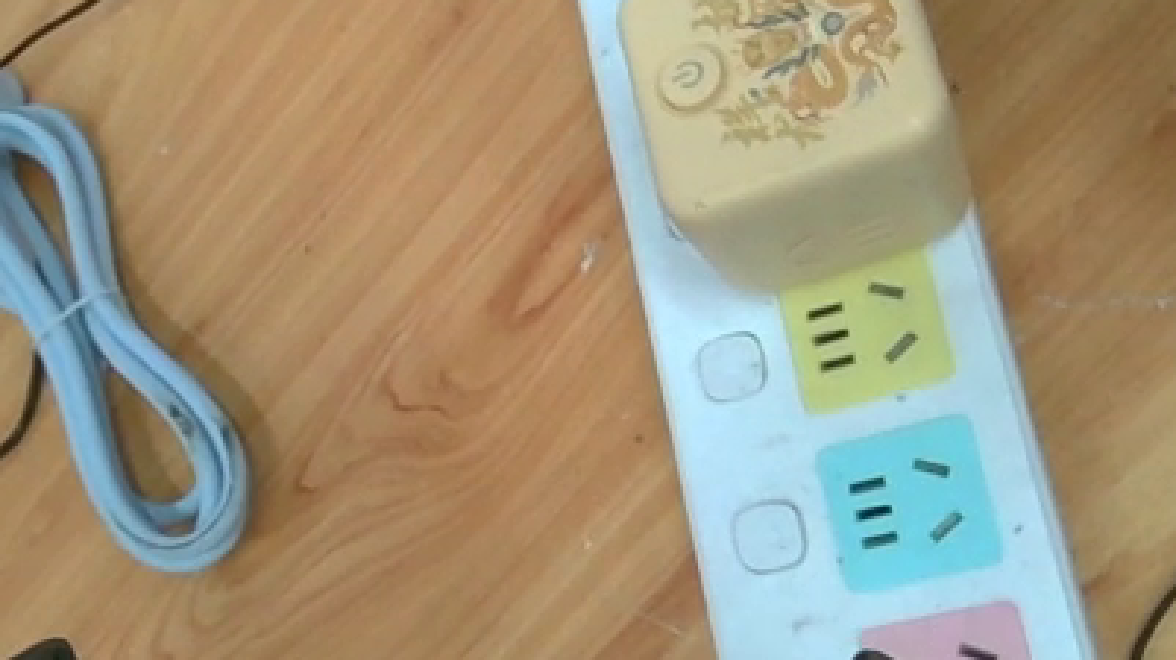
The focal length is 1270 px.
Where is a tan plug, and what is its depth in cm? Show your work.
Position in the image: (796, 74)
Endpoints: (648, 143), (937, 54)
Apparent size = √((937 - 648)² + (143 - 54)²) = 302 px
Actual size ≈ 5.5 cm
Depth = focal length × actual size / apparent size = 1270 × 5.5 / 302 = 23.1 cm
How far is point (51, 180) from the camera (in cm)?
44.6
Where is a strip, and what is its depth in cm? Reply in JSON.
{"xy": [752, 544], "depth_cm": 29.2}
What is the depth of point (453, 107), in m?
0.381
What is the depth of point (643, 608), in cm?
33.5
